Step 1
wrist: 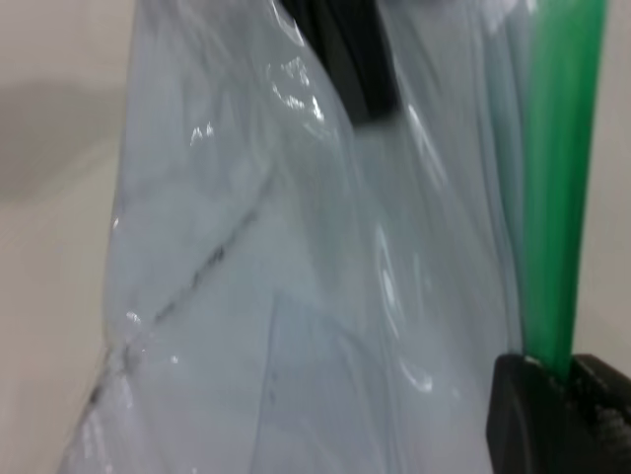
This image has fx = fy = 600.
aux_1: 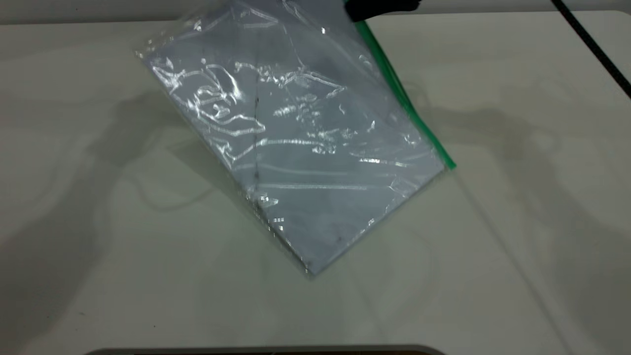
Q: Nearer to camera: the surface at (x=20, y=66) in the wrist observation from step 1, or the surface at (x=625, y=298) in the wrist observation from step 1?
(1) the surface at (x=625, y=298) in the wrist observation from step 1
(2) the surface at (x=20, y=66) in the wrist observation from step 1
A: 1
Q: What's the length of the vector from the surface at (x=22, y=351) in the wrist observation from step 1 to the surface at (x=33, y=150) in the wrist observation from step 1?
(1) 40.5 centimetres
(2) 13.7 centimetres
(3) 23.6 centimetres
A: 2
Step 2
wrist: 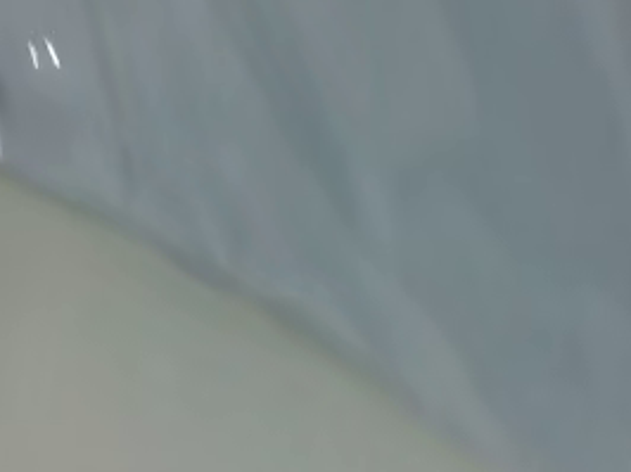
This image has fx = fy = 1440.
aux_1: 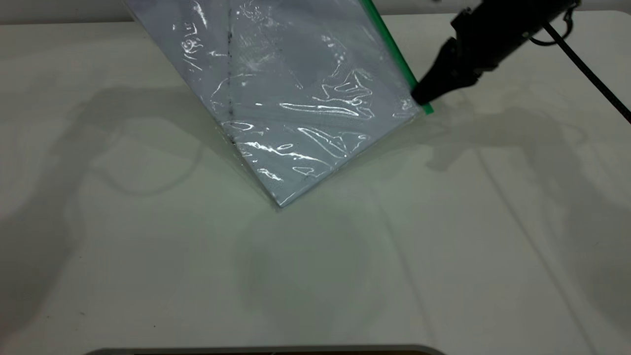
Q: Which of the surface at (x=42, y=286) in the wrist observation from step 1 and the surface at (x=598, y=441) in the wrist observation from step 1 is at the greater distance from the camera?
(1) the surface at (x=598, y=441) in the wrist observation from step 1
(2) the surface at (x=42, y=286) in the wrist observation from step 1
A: 2
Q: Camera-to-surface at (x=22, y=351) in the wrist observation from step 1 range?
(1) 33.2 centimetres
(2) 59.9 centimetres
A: 1
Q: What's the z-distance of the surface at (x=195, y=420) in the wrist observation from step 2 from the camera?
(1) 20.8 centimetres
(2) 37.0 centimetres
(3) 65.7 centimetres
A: 1
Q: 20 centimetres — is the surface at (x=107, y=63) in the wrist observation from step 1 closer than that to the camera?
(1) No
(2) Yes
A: 1
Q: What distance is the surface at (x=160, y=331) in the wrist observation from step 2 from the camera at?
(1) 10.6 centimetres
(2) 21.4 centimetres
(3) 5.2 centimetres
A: 2
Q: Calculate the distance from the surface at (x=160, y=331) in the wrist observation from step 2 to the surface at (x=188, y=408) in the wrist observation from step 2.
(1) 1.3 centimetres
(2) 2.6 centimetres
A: 1
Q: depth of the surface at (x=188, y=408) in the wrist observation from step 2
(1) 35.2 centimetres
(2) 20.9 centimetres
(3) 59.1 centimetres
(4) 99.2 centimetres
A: 2
